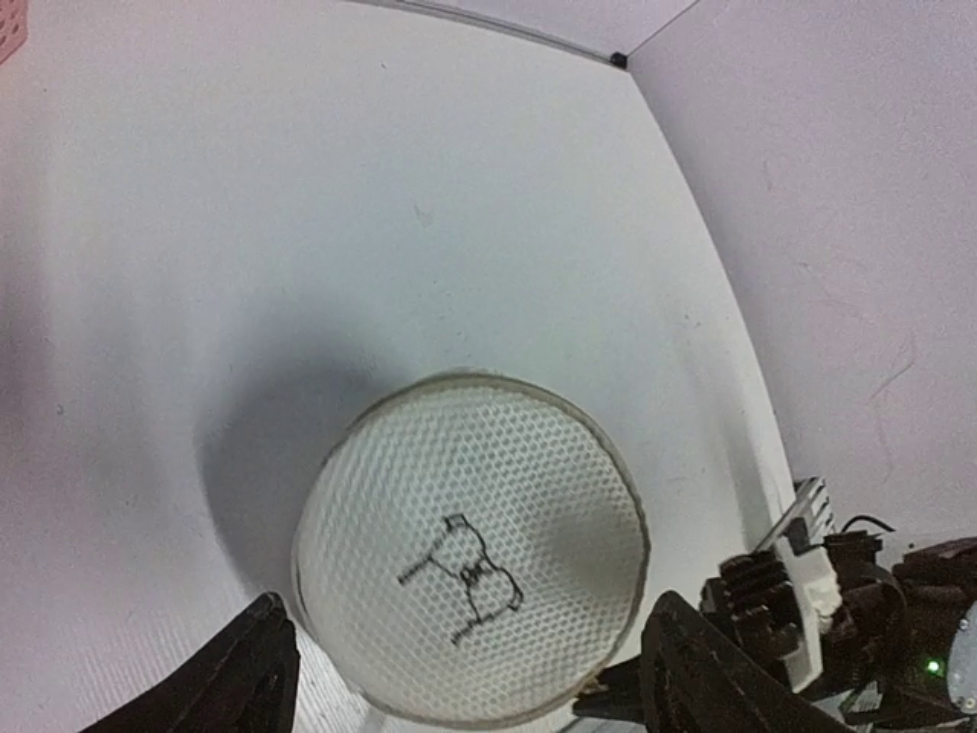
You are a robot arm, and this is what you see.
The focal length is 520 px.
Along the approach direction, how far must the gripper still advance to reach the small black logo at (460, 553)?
around 8.9 centimeters
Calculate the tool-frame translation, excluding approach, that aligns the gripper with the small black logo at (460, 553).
left by 0.5 centimeters, down by 7.3 centimeters
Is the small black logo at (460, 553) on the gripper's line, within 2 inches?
no
